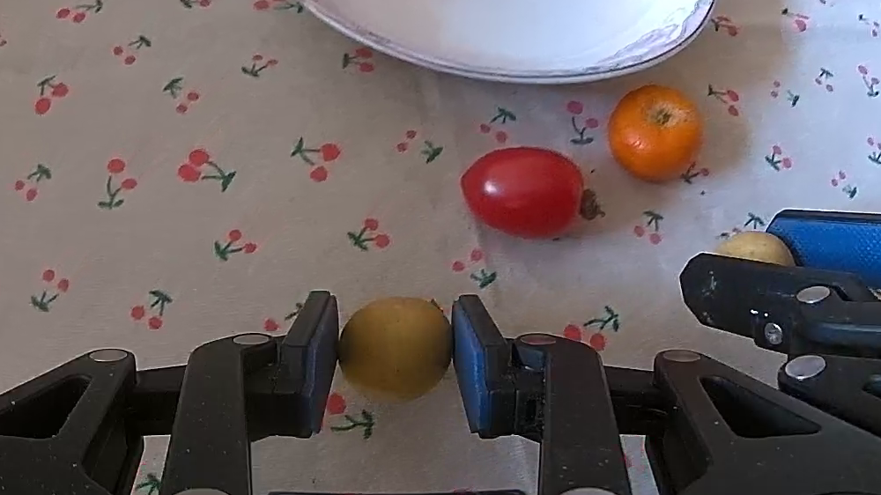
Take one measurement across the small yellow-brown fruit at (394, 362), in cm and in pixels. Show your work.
Real size ≈ 2.4 cm
Edge pixels: (394, 297), (394, 400)
Apparent size = 400 - 297 = 103 px
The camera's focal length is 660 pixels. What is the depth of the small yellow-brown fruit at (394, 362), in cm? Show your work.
Distance from the camera = focal length · real size / apparent size = 660 · 2.4 / 103 = 15.4 cm
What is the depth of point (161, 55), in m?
0.232
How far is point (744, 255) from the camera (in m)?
0.153
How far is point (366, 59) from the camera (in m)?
0.239
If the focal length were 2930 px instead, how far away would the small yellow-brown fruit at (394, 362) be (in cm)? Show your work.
Distance from the camera = focal length · real size / apparent size = 2930 · 2.4 / 103 = 68.3 cm
